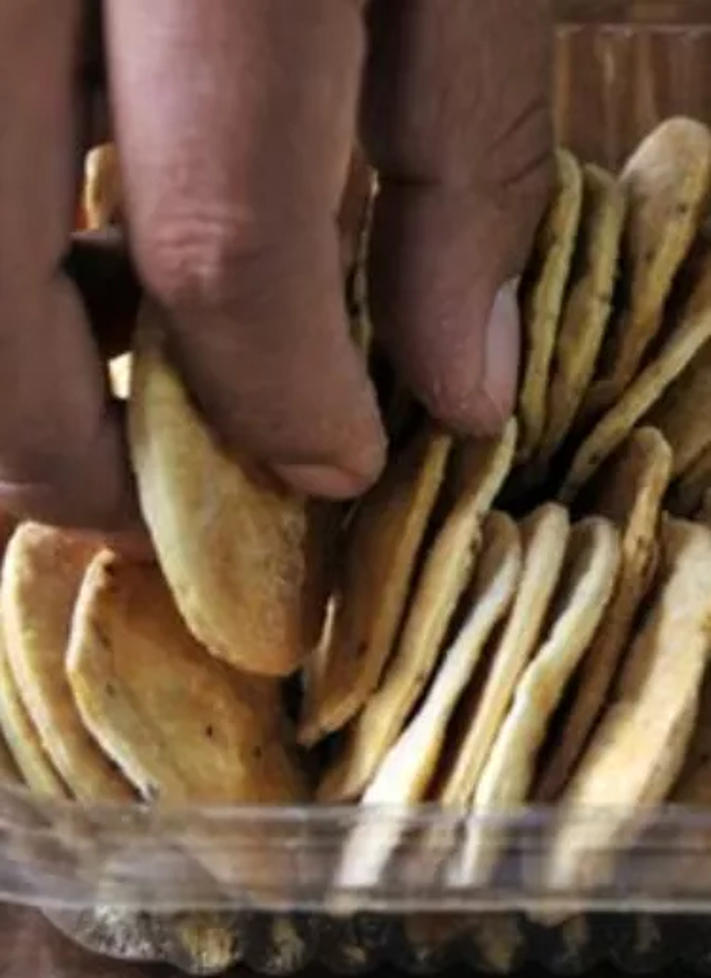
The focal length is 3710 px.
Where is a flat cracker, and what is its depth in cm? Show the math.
Position in the image: (436, 708)
Opposite edges: (348, 887), (516, 529)
Size in pixels = √((516 - 348)² + (887 - 529)²) = 395 px
Real size ≈ 3.9 cm
Depth = focal length × real size / size in pixels = 3710 × 3.9 / 395 = 36.6 cm
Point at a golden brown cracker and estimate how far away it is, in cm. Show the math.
Position in the image: (426, 615)
Opposite edges: (346, 798), (510, 425)
Size in pixels = √((510 - 346)² + (798 - 425)²) = 407 px
Real size ≈ 4.0 cm
Depth = focal length × real size / size in pixels = 3710 × 4.0 / 407 = 36.5 cm
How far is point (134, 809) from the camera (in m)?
0.363
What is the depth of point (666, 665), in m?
0.366
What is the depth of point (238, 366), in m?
0.343
